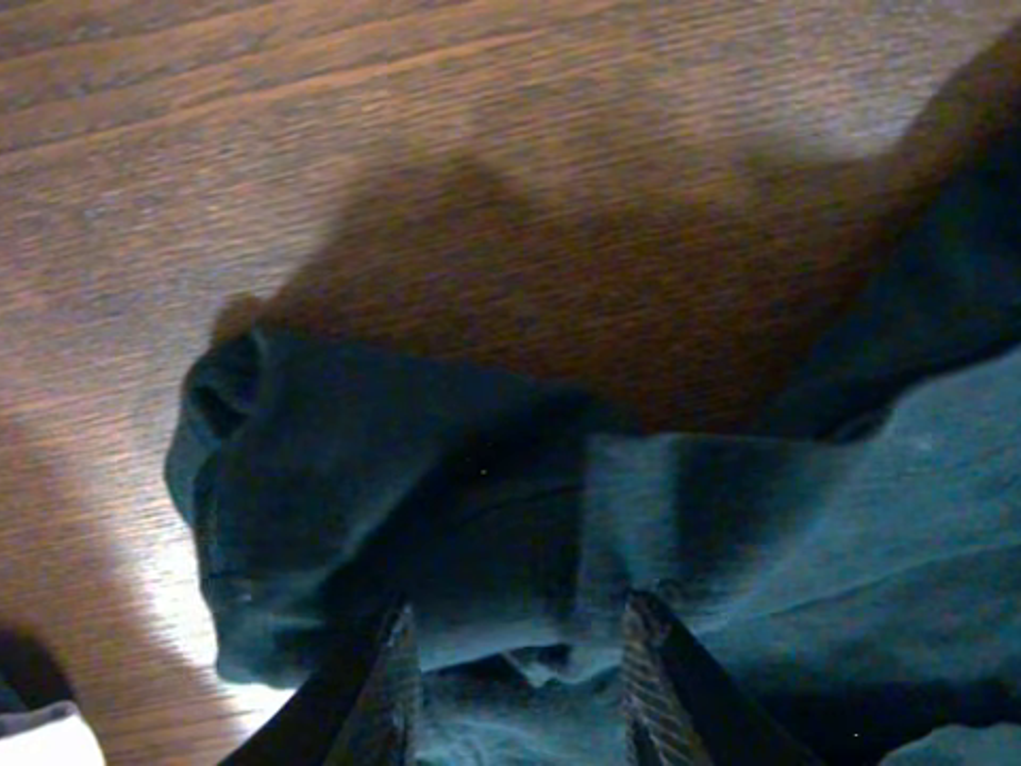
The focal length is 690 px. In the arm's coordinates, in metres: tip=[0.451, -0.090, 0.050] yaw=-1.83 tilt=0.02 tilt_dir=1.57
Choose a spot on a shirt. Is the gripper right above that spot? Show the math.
Shirt: pixel (479, 511)
Going straight down, the gripper lands at: (525, 470)
Gap right in the image ≈ -0.008 m
Gap up in the image ≈ -0.007 m
Image right, in the arm's axes = (cos(yaw), sin(yaw)) = (cos(-1.83), sin(-1.83)) = (-0.256, -0.967)
Image up, in the arm's axes = (-sin(yaw), cos(yaw)) = (0.967, -0.256)
Move = gap right × image right + gap up × image up = -0.008 × (-0.256, -0.967) + (-0.007) × (0.967, -0.256) = (-0.005, 0.010) m
Target = tip + move = (0.451, -0.090) + (-0.005, 0.010) = (0.446, -0.080) m
Distance to move = √((-0.005)² + 0.010²) = 0.011 m
Lined up (within 0.02 m)? 0.011 < 0.02, so yes
